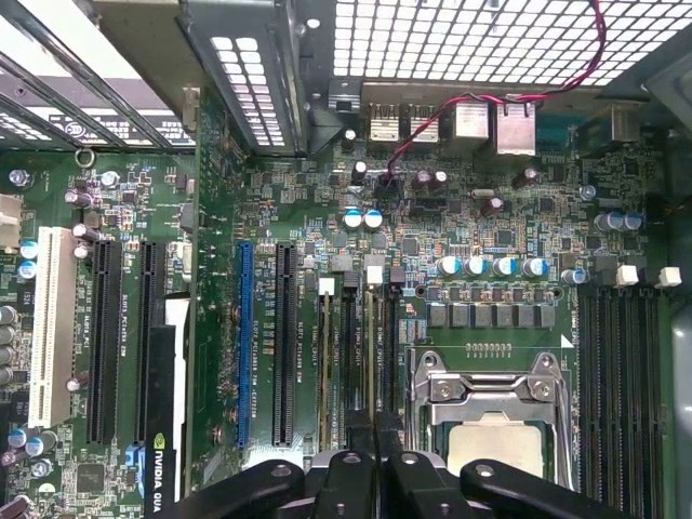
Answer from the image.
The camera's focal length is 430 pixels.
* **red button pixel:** no red button visible
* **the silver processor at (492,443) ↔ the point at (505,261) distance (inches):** 3.3
